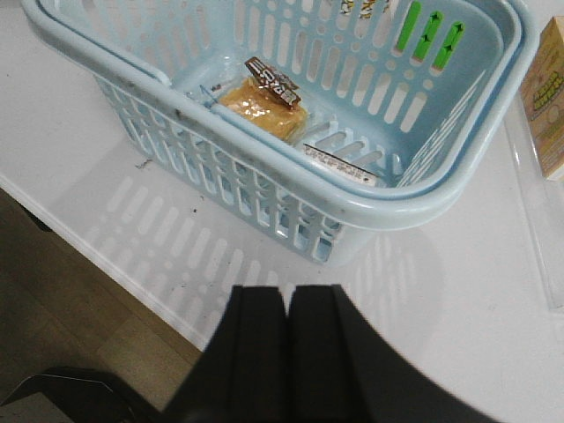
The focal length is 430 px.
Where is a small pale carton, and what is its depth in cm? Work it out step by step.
Pixel: (543, 83)
Endpoints: (542, 33), (542, 171)
Span in the image = 171 - 33 = 138 px
Real span ≈ 15.1 cm
Depth = focal length × real span / span in the image = 430 × 15.1 / 138 = 47.1 cm
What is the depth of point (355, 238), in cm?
31.0
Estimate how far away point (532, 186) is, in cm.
45.8
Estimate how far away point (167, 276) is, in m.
0.39
